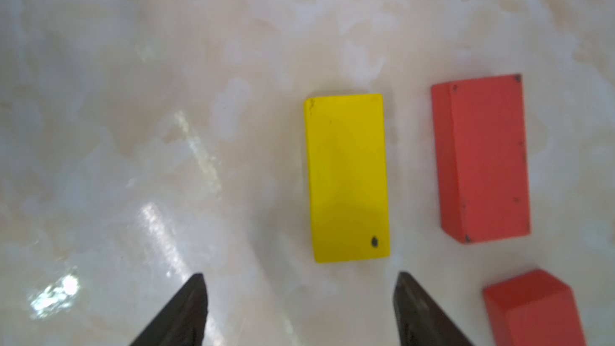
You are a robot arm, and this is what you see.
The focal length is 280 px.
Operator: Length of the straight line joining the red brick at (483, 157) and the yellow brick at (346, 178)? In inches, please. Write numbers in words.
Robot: Two inches
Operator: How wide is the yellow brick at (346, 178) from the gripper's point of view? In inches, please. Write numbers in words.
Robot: One inch
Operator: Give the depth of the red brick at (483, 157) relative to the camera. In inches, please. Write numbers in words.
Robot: Four inches
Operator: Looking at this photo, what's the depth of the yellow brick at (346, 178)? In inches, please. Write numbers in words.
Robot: Four inches
